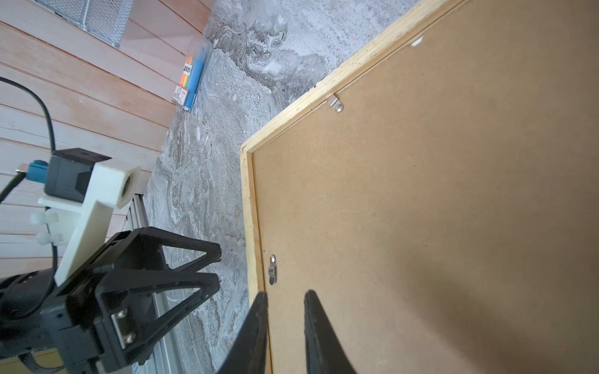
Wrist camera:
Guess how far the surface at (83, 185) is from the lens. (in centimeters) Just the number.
14.1
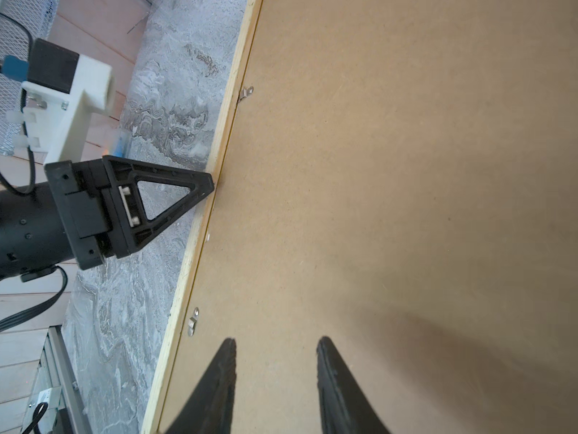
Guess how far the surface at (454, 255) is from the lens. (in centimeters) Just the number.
12.2
